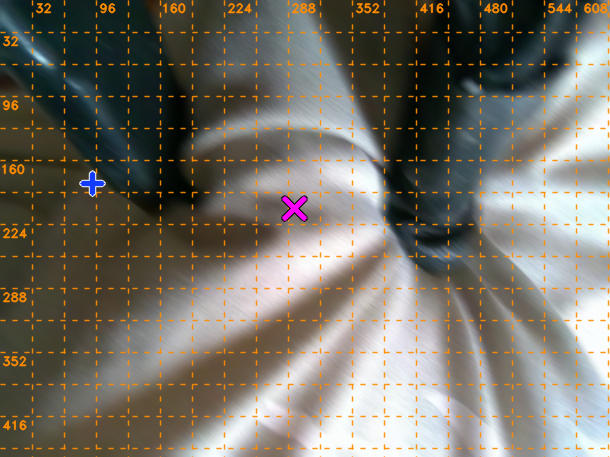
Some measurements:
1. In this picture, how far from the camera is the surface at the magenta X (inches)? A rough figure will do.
3 in
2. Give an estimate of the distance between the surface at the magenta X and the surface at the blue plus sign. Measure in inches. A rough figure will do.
2 in
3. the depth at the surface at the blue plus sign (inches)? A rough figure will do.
4 in
